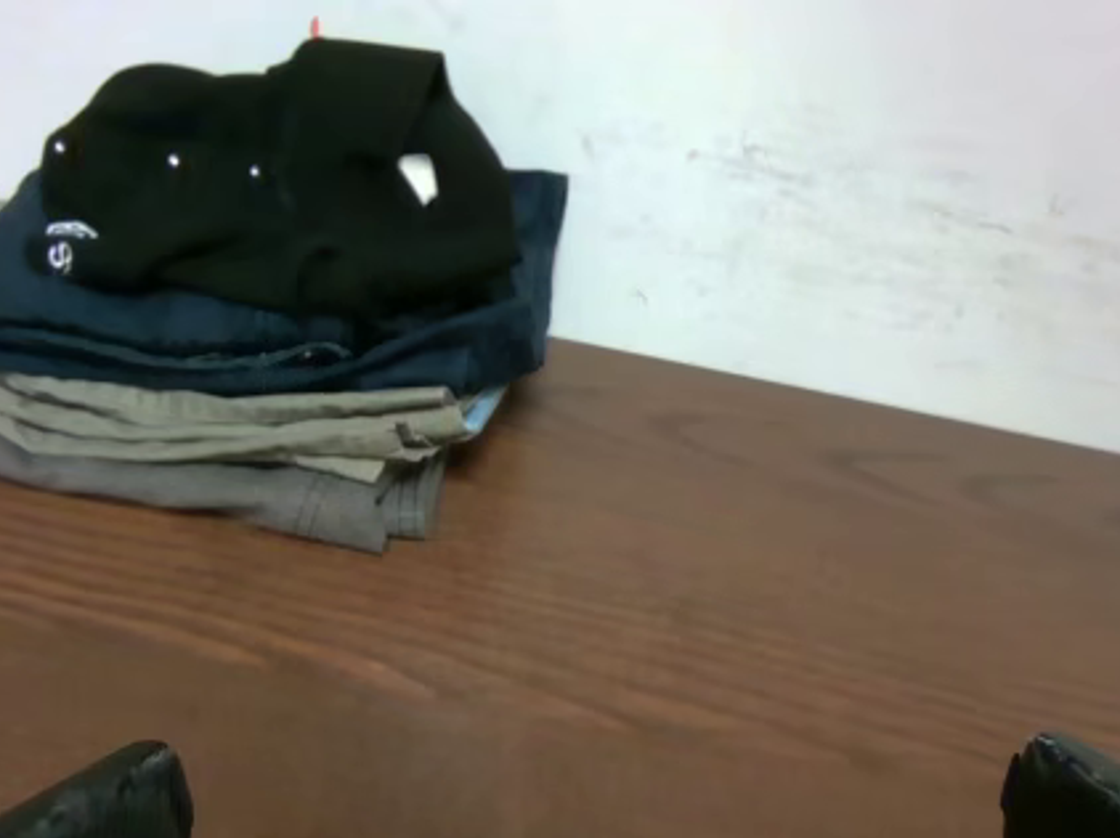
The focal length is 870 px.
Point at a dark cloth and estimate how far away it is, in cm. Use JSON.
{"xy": [232, 181], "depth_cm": 40.0}
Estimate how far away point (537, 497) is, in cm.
43.7
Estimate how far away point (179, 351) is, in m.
0.367
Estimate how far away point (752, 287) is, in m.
0.579
